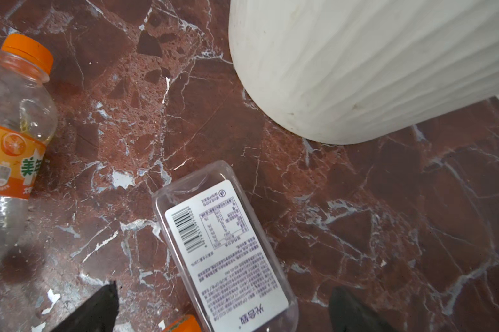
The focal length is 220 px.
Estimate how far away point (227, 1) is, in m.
0.24
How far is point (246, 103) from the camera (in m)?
0.22
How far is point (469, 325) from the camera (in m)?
0.20
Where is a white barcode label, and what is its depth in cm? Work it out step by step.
Location: (240, 292)
Endpoints: (192, 280), (261, 247)
Size in the image = √((261 - 192)² + (280 - 247)²) = 76 px
Actual size ≈ 5.2 cm
Depth = focal length × actual size / size in the image = 220 × 5.2 / 76 = 15.1 cm
